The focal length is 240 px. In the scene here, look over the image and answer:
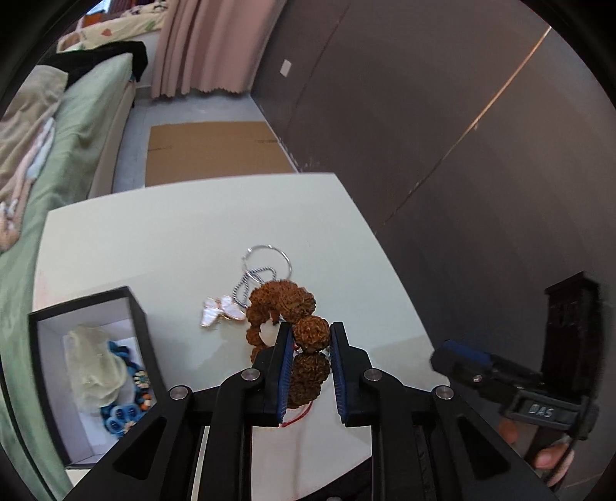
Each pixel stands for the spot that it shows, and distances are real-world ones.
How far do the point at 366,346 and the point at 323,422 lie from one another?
0.092m

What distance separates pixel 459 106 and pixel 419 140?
0.160m

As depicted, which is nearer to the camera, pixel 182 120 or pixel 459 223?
pixel 459 223

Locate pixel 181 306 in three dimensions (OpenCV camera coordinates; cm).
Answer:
(-11.5, 3.4, 18.7)

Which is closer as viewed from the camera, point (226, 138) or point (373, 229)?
point (373, 229)

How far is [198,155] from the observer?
34.62 inches

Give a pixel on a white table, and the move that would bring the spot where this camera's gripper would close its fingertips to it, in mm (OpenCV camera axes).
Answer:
(185, 239), offset (-128, -64, 88)

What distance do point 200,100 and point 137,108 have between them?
1.386 feet

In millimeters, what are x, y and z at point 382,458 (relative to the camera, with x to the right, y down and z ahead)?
(18, 46, 42)

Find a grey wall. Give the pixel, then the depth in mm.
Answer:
(424, 116), 492 mm

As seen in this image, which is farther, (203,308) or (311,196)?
(311,196)

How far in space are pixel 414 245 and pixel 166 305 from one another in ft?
2.075

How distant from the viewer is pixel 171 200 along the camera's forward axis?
232 millimetres

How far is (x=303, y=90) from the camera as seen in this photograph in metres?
0.875

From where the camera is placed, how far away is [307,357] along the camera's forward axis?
0.396 ft

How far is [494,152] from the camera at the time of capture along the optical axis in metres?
0.368

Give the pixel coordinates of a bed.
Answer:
(77,127)

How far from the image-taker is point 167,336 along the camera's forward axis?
170 millimetres

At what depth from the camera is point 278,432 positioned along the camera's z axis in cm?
16.3

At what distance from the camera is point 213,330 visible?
19.0cm
